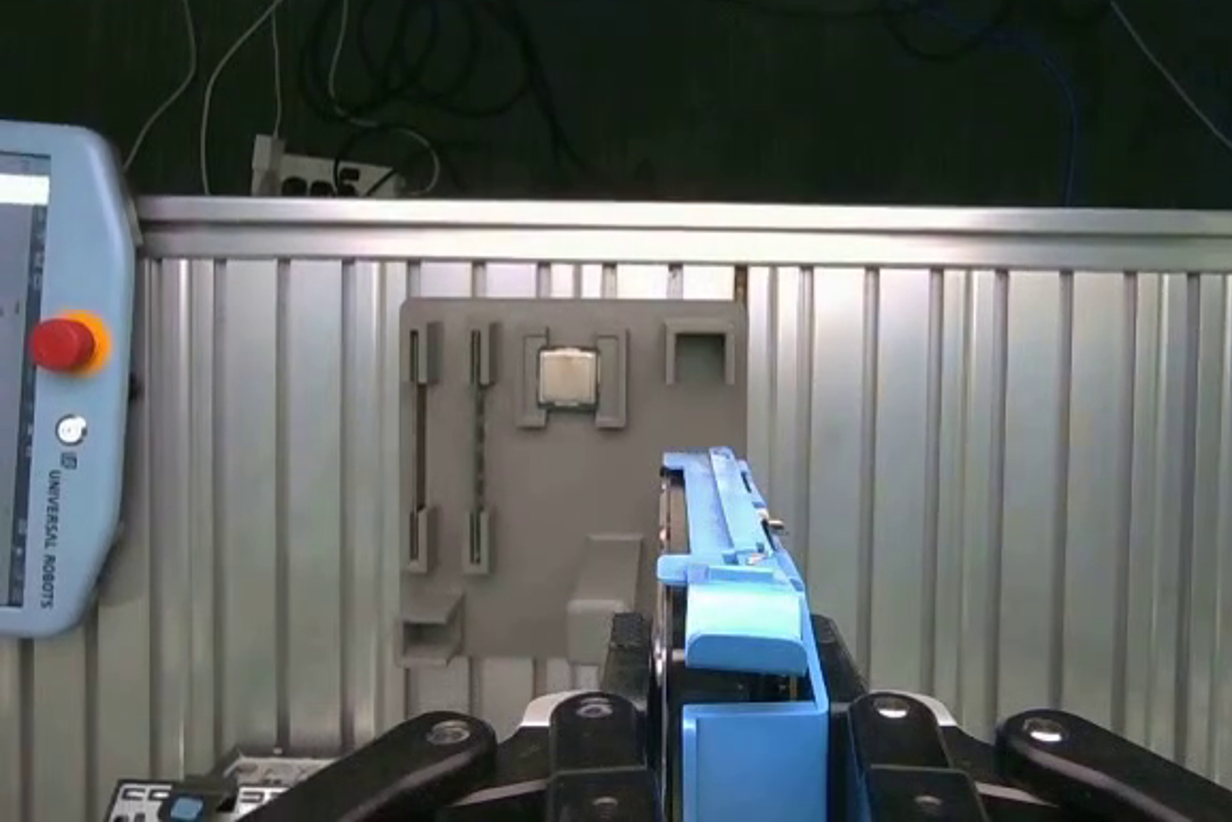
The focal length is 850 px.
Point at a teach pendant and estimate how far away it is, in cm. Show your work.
Location: (54, 393)
Edge pixels: (69, 127), (69, 626)
Span in pixels = 626 - 127 = 499 px
Real span ≈ 28.7 cm
Distance = focal length × real span / span in pixels = 850 × 28.7 / 499 = 48.9 cm
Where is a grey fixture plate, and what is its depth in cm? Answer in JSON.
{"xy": [566, 504], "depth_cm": 50.3}
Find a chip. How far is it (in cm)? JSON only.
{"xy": [566, 376], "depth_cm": 49.2}
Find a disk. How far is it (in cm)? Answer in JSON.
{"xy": [731, 586], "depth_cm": 13.1}
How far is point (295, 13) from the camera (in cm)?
133.7
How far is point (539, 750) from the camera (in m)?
0.106
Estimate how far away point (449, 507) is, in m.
0.502
